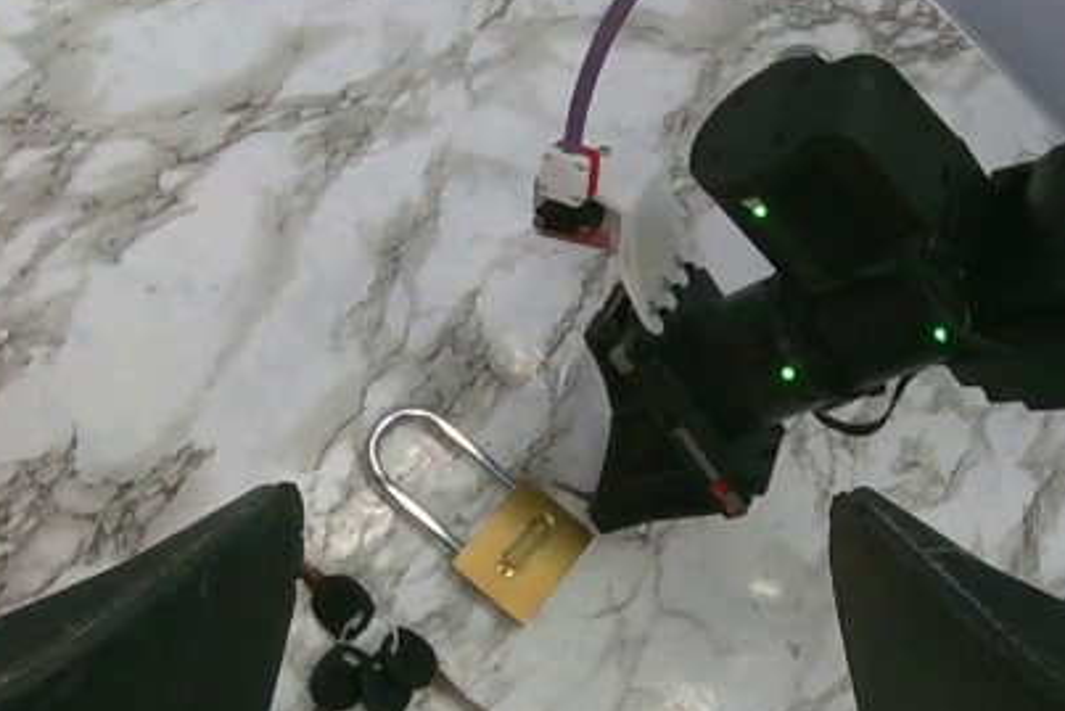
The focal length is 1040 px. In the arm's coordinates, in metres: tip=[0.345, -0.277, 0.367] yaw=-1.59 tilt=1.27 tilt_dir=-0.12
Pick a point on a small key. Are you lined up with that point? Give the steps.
Small key: pixel (331, 683)
Going straight down, the gripper lands at: (341, 696)
Offset right in the image ≈ -0.004 m
Offset up in the image ≈ 0.006 m
Image right, in the arm's axes = (cos(yaw), sin(yaw)) = (cos(-1.59), sin(-1.59)) = (-0.019, -1.000)
Image up, in the arm's axes = (-sin(yaw), cos(yaw)) = (1.000, -0.019)
Move = offset right × image right + offset up × image up = -0.004 × (-0.019, -1.000) + 0.006 × (1.000, -0.019) = (0.006, 0.004) m
New position = tip + move = (0.345, -0.277) + (0.006, 0.004) = (0.351, -0.273) m
Distance to move = √(0.006² + 0.004²) = 0.007 m
Lined up (within 0.02 m)? 0.007 < 0.02, so yes
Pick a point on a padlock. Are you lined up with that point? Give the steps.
Padlock: pixel (532, 537)
Going straight down, the gripper lands at: (341, 696)
Offset right in the image ≈ 0.082 m
Offset up in the image ≈ 0.075 m
Image right, in the arm's axes = (cos(yaw), sin(yaw)) = (cos(-1.59), sin(-1.59)) = (-0.019, -1.000)
Image up, in the arm's axes = (-sin(yaw), cos(yaw)) = (1.000, -0.019)
Move = offset right × image right + offset up × image up = 0.082 × (-0.019, -1.000) + 0.075 × (1.000, -0.019) = (0.073, -0.083) m
New position = tip + move = (0.345, -0.277) + (0.073, -0.083) = (0.418, -0.360) m
Distance to move = √(0.073² + (-0.083)²) = 0.111 m
Lined up (within 0.02 m)? 0.111 ≥ 0.02, so no
